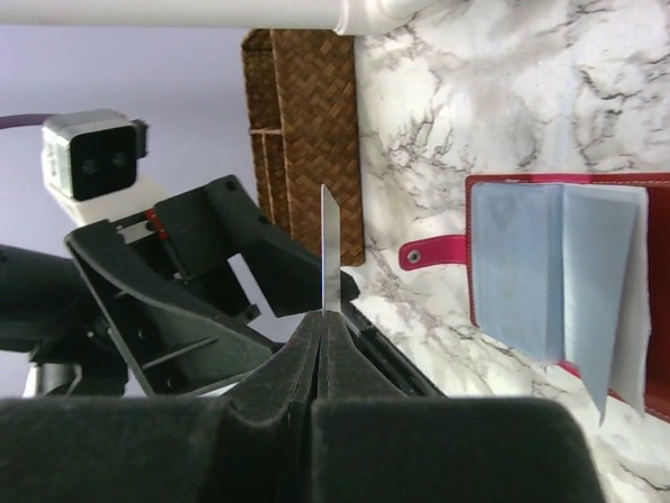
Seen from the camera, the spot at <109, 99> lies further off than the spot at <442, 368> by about 26.6 centimeters.
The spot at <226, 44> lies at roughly 66.2 centimeters from the camera.
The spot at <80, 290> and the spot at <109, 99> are 45.0 centimeters apart.
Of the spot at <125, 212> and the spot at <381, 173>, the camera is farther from the spot at <381, 173>.
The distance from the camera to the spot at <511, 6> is 23.3 centimeters.
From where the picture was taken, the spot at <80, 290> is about 28.8 centimeters away.
